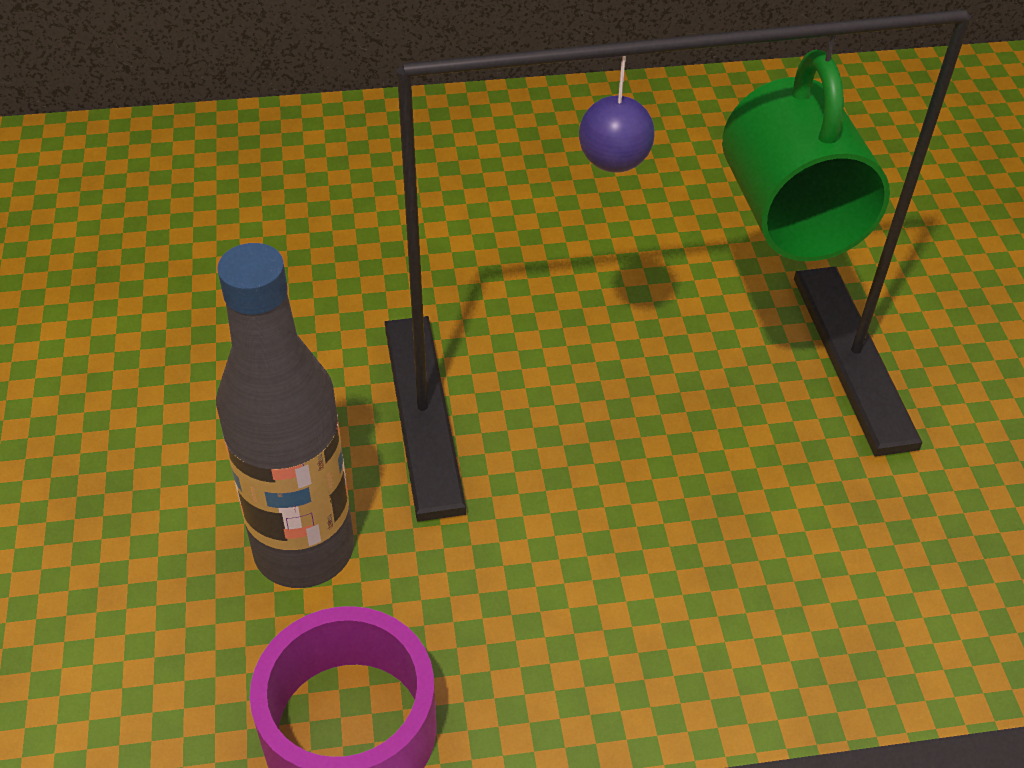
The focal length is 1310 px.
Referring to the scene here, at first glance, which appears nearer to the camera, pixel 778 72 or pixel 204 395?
pixel 204 395

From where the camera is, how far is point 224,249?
93.8 centimetres

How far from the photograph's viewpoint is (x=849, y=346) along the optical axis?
87.0 cm

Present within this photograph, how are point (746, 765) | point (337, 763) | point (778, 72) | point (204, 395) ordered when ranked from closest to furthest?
point (337, 763)
point (746, 765)
point (204, 395)
point (778, 72)

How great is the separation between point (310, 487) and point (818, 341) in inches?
15.05

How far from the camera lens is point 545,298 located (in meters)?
0.911

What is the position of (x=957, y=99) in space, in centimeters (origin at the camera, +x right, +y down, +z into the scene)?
(36.4, -23.2, 106.6)

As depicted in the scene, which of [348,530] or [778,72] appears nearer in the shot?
[348,530]

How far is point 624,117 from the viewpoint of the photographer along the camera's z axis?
0.669 metres

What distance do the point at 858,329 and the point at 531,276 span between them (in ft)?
0.748

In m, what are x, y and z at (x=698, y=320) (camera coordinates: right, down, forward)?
(0.128, -0.044, 0.900)

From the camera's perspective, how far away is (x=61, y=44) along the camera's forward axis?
0.990 meters

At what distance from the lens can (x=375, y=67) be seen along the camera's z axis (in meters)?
1.047

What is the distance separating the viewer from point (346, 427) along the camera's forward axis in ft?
2.735

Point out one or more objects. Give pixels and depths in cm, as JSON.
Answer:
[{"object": "mug", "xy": [794, 142], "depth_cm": 69.5}]

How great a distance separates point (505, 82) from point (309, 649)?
1.799 ft

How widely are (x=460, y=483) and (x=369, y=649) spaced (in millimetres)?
127

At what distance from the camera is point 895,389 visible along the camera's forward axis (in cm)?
84.7
